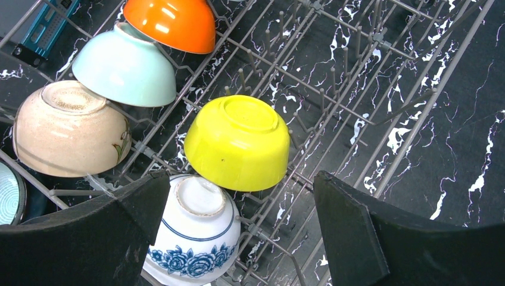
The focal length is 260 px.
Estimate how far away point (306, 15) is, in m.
0.41
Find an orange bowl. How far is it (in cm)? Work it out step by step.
Position in the image: (174, 21)
Edge pixels: (134, 27), (214, 27)
Size in pixels = 214 - 134 = 80 px
Physical size: about 9.4 cm
Depth = focal length * physical size / size in pixels = 260 * 9.4 / 80 = 30.6 cm
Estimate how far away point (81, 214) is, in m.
0.08
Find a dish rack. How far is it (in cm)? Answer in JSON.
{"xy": [330, 108], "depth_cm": 38.5}
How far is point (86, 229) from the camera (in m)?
0.07
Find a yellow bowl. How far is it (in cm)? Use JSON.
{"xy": [237, 137], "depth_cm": 22.9}
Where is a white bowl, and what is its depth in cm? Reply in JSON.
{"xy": [192, 254], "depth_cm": 21.5}
